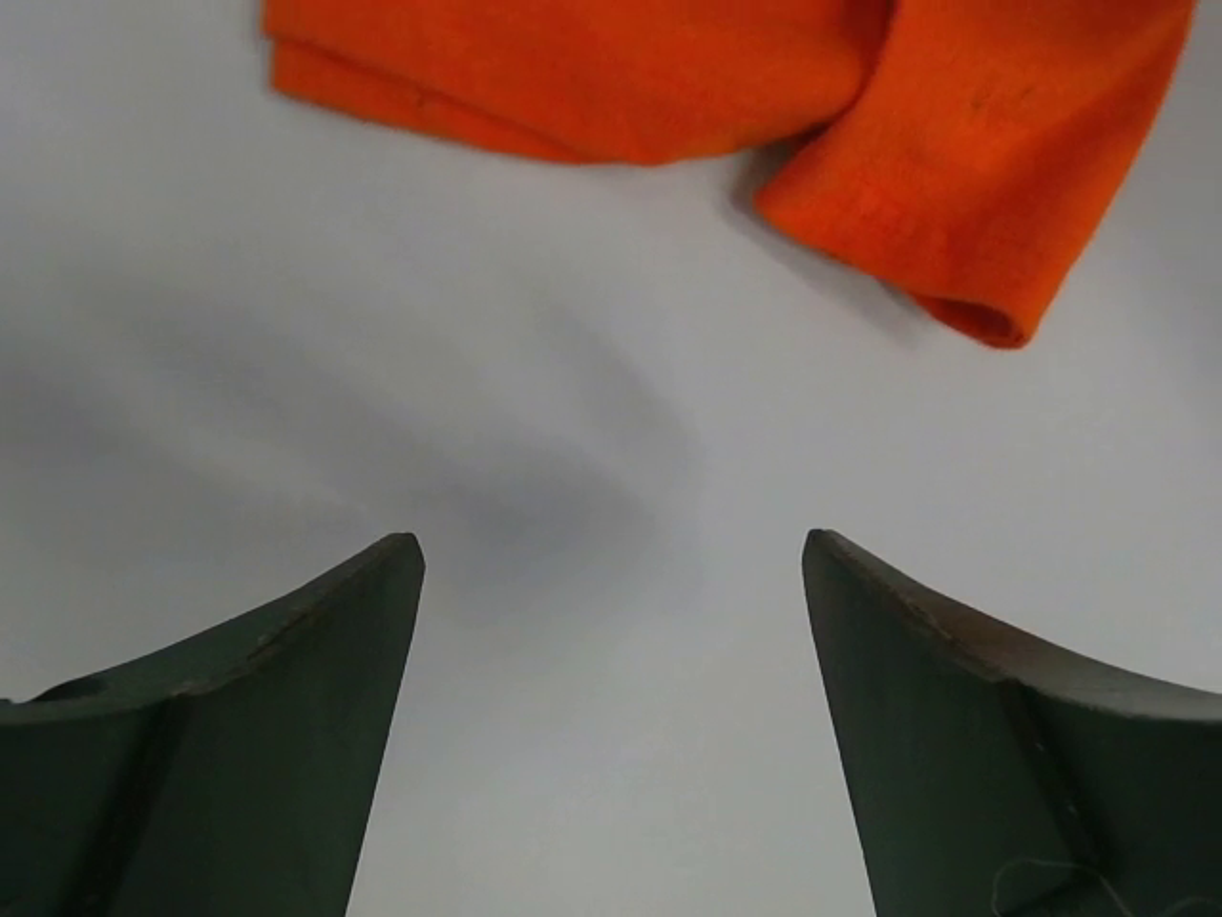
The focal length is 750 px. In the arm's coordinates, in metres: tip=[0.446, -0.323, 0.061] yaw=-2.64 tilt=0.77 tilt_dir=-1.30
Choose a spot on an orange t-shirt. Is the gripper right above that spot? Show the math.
Orange t-shirt: at (986, 123)
Where the gripper would land: (574, 512)
Offset right in the picture ≈ 0.100 m
Offset up in the picture ≈ 0.095 m
Picture right, in the arm's axes = (cos(yaw), sin(yaw)) = (cos(-2.64), sin(-2.64)) = (-0.877, -0.481)
Picture up, in the arm's axes = (-sin(yaw), cos(yaw)) = (0.481, -0.877)
Move = offset right × picture right + offset up × picture up = 0.100 × (-0.877, -0.481) + 0.095 × (0.481, -0.877) = (-0.042, -0.131) m
New position = tip + move = (0.446, -0.323) + (-0.042, -0.131) = (0.404, -0.454) m
Distance to move = √((-0.042)² + (-0.131)²) = 0.138 m
Lined up (within 0.02 m)? 0.138 ≥ 0.02, so no
